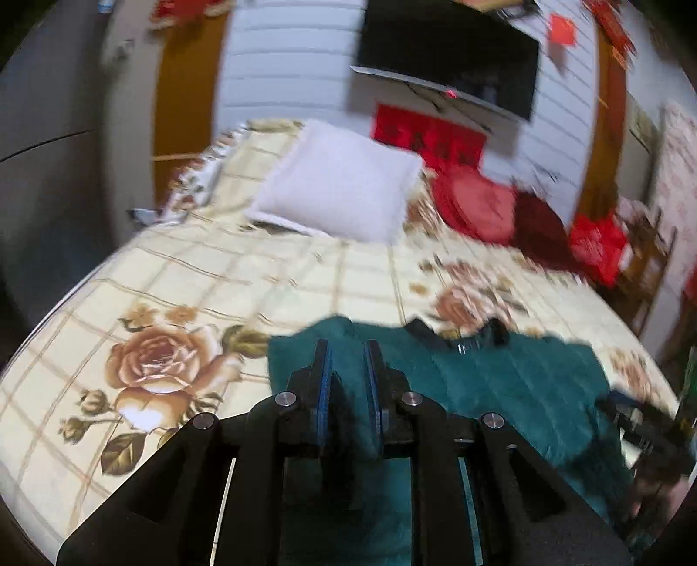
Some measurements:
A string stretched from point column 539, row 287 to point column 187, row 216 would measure 100.3 cm.
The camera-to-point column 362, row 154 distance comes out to 70.4 cm.
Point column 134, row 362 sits 24.9 cm from the camera.
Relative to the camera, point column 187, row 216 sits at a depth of 64.4 cm.
